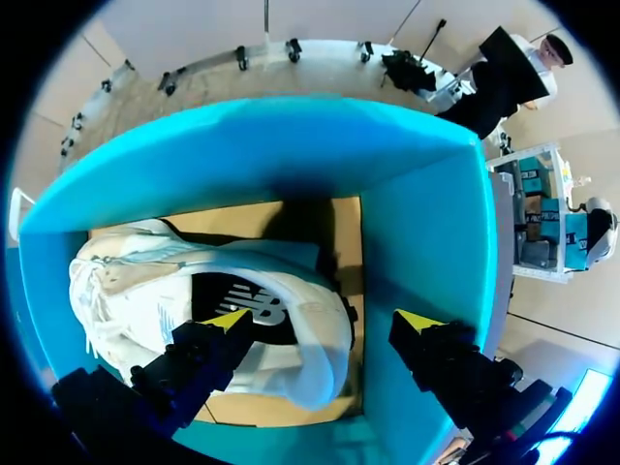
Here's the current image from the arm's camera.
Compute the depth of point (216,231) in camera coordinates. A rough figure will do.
17cm
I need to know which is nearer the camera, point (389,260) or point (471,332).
Point (471,332)
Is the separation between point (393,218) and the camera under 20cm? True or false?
True
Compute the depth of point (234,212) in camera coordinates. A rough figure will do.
17cm
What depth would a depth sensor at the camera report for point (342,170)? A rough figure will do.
10cm
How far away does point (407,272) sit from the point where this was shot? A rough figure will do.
12cm
